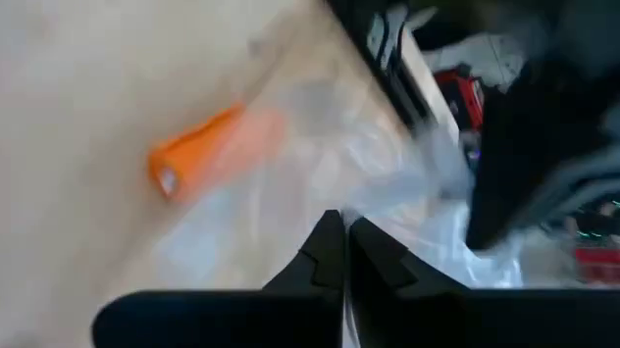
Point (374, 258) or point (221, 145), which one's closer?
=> Point (374, 258)
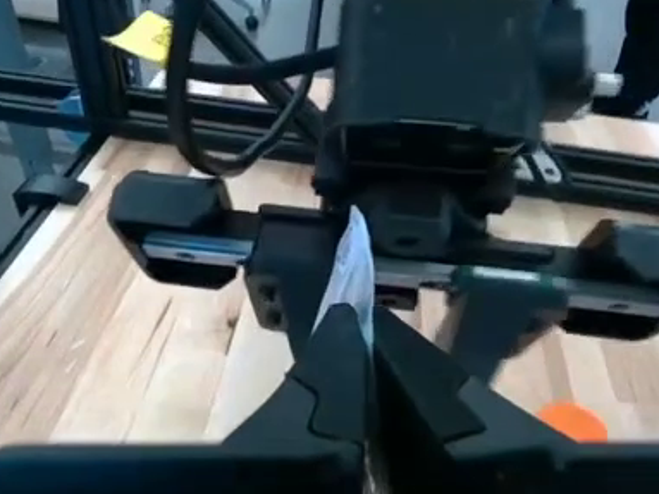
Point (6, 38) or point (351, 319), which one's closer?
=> Point (351, 319)
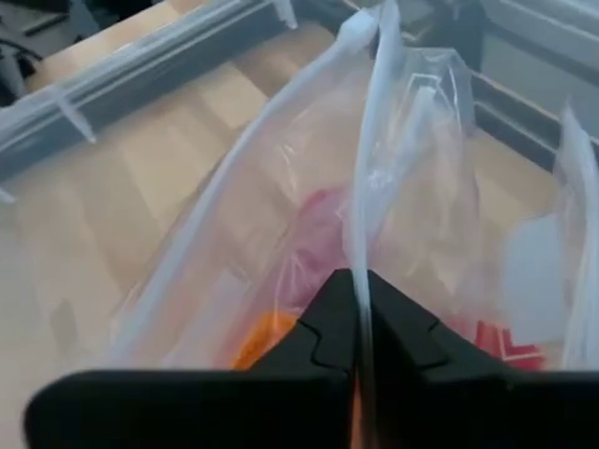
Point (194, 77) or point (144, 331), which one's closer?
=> Point (144, 331)
